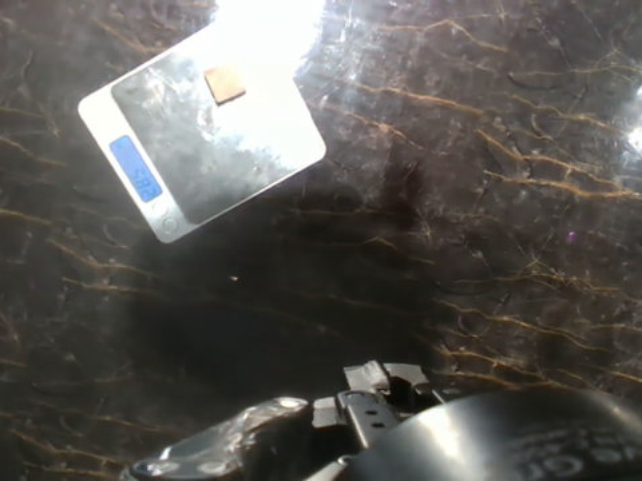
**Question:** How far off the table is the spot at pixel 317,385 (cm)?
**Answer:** ~0.0 cm

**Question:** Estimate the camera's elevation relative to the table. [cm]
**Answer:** ~40.5 cm

